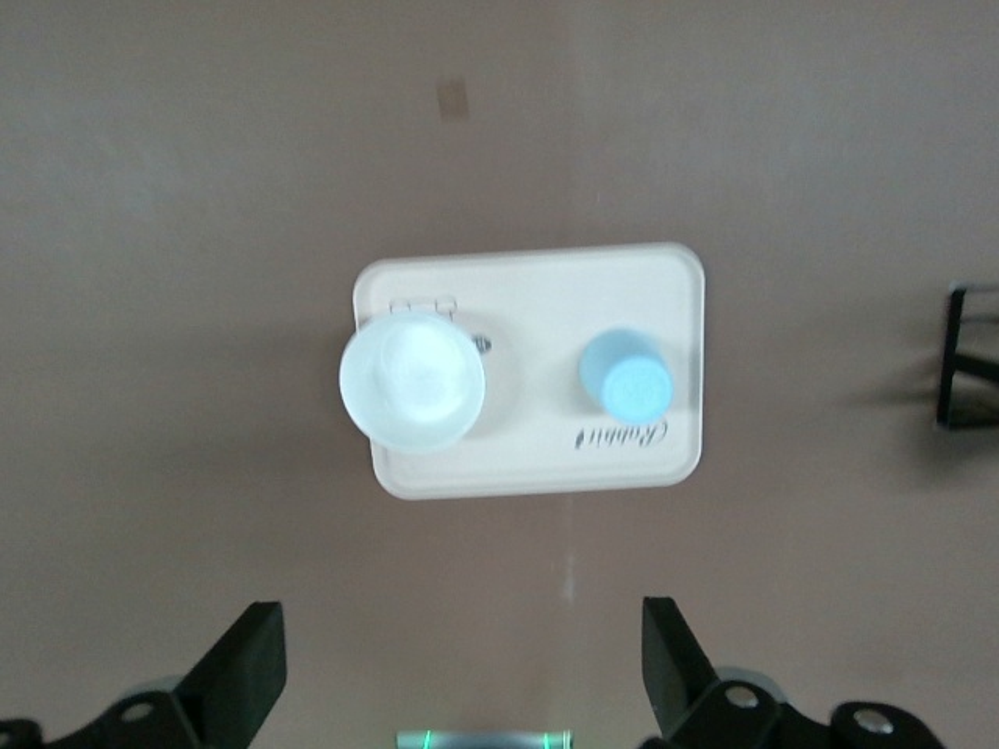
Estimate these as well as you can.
The lateral move that lines the hand up with the light blue cup seen at column 622, row 367 is 3.8 inches to the right.
In the end effector's own frame, reaching the white bowl seen at column 411, row 365 takes a move of 2.8 inches to the left, 1.7 inches up and 14.7 inches forward.
To be level with the light blue cup seen at column 622, row 367, the gripper must still advance 11.3 inches.
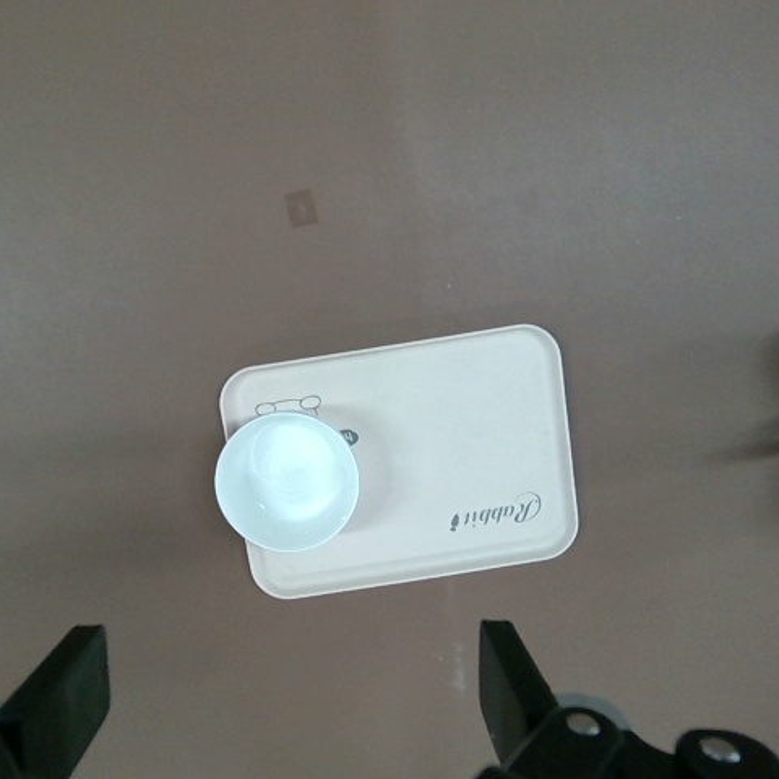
The lateral move that lines the hand up with the white bowl seen at column 286, row 469 is 1.4 inches to the left.
To be level with the white bowl seen at column 286, row 469, the gripper must still advance 15.5 inches.
